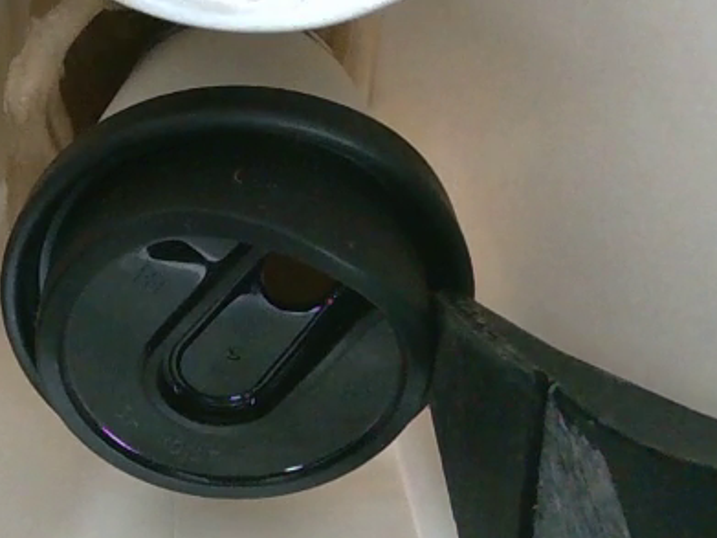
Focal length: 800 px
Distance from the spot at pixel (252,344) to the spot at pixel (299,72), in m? roughly 0.054 m
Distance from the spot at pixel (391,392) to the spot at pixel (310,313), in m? roughly 0.022 m
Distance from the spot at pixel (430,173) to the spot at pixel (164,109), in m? roughly 0.048 m
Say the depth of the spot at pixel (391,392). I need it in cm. 14.6 cm from the camera.
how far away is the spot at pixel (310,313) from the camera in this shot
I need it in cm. 13.6 cm, roughly.
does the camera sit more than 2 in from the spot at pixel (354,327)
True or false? True.
